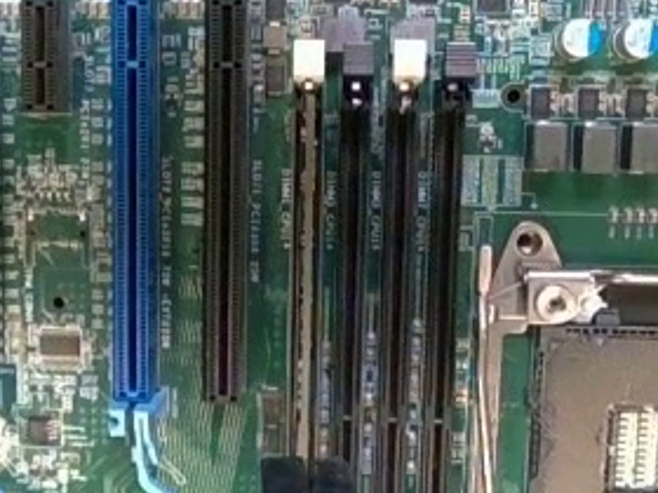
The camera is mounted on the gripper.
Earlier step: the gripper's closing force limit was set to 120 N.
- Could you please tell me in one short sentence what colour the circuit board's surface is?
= The circuit board's surface is green.
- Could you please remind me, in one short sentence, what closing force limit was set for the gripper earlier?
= The gripper's closing force limit was set to 120 N.
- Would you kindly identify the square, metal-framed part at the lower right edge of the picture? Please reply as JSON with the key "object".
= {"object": "CPU socket"}
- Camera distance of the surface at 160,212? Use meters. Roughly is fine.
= 0.21
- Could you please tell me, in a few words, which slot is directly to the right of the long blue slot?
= A long black expansion slot
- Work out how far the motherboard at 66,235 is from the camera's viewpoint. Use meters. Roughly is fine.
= 0.21
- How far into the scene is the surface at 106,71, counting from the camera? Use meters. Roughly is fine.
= 0.20
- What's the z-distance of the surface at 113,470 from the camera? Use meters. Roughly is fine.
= 0.22
